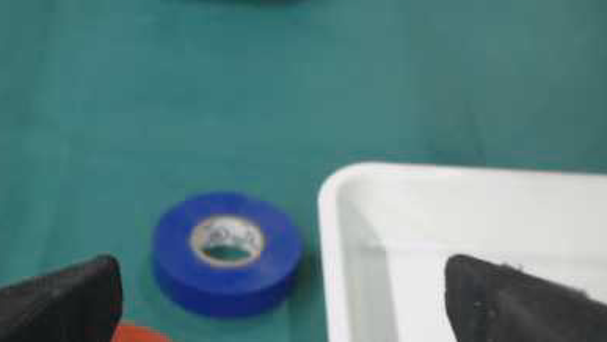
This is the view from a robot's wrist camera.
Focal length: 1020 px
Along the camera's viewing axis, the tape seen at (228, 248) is 51.8 centimetres out.
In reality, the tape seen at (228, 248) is 7.1 centimetres wide.
